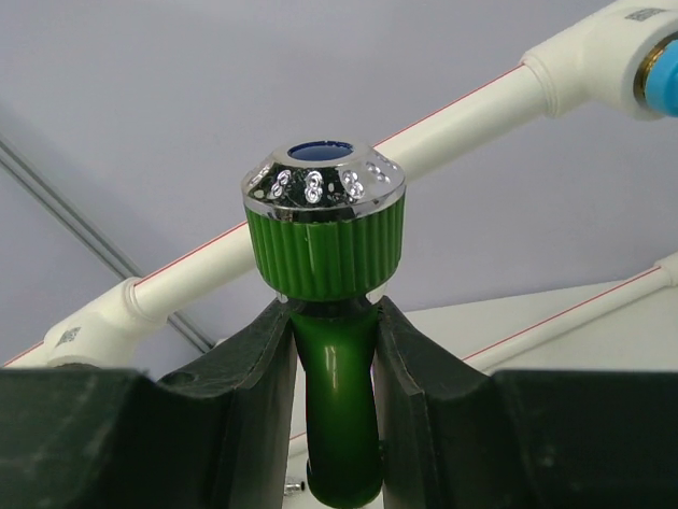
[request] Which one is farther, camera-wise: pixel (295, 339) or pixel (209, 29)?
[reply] pixel (209, 29)
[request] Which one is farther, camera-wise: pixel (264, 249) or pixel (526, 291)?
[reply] pixel (526, 291)
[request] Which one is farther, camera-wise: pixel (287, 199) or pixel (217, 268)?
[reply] pixel (217, 268)
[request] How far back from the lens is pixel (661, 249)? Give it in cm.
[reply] 50.3
